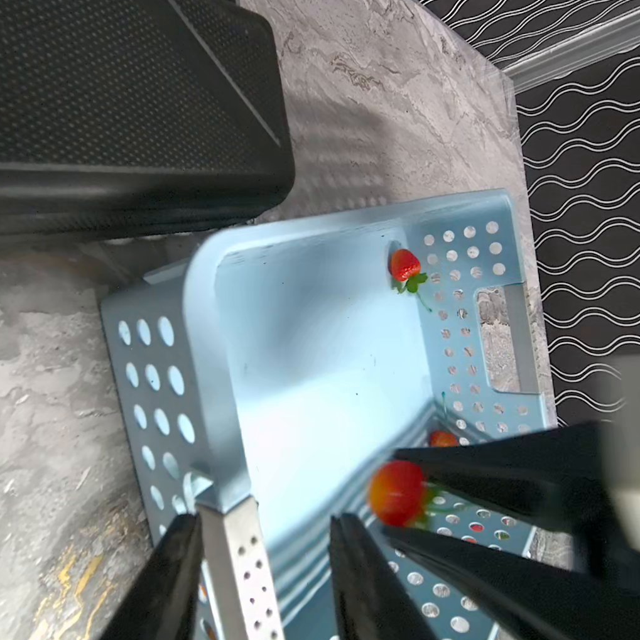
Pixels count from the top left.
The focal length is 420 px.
[request] How far forward along the approach axis does the light blue perforated basket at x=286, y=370 sit relative to the gripper's fingertips (centimetres)? No need to be exact.
[reply] 14 cm.
[request] Is my end effector aligned on the light blue perforated basket inside 2.1 cm? Answer yes or no.
[reply] No.
